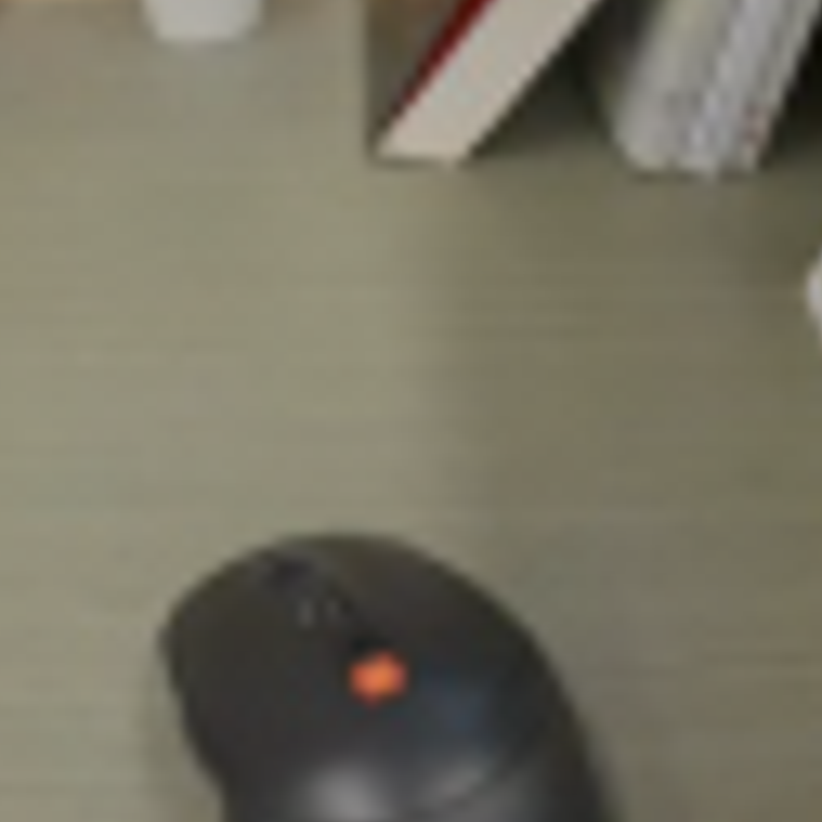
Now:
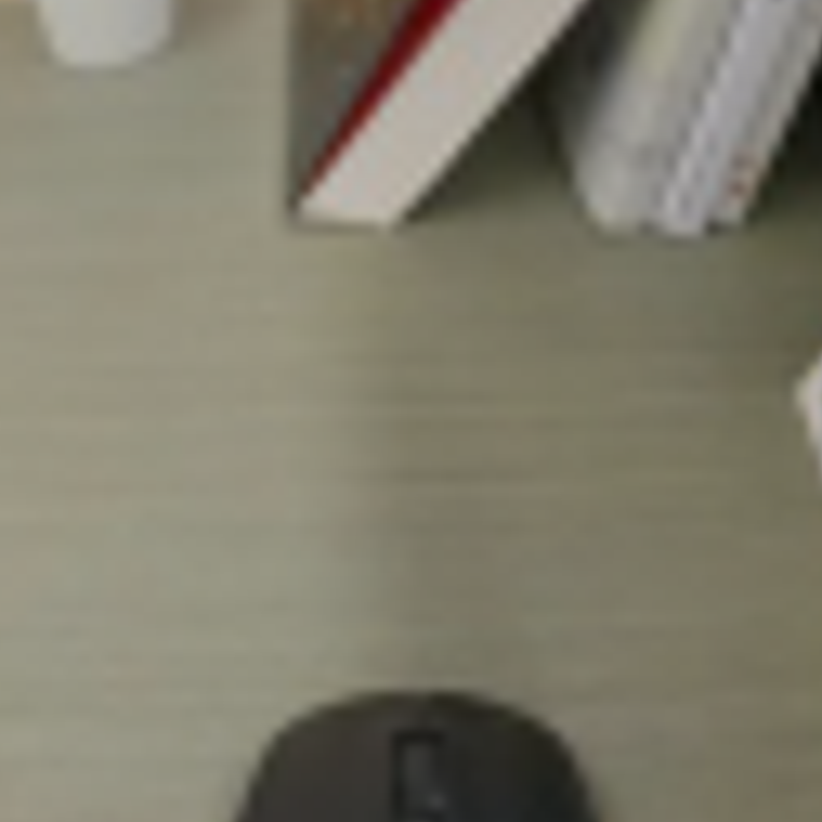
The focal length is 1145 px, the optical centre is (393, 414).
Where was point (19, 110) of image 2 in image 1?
[126, 77]
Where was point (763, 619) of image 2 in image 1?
[779, 449]
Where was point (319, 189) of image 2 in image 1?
[394, 131]
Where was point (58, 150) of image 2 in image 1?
[164, 105]
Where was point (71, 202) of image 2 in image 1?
[179, 144]
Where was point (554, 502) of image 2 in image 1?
[600, 360]
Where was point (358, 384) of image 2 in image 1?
[433, 275]
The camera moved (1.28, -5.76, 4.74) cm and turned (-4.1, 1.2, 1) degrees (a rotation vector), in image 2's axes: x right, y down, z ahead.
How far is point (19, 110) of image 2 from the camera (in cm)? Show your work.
In image 1: (126, 77)
Lens distortion: too large to triangulate
Depth ≈ 37.8 cm
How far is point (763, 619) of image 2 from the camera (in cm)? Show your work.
In image 1: (779, 449)
Lens distortion: too large to triangulate
Depth ≈ 23.8 cm
